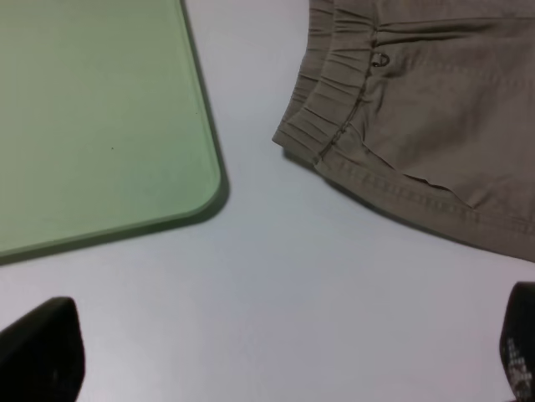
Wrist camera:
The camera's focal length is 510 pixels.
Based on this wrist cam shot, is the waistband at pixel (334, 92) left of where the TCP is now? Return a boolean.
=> false
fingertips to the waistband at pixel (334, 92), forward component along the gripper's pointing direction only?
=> Looking down the gripper's axis, the fingertips are behind the waistband at pixel (334, 92) by 33.6 cm.
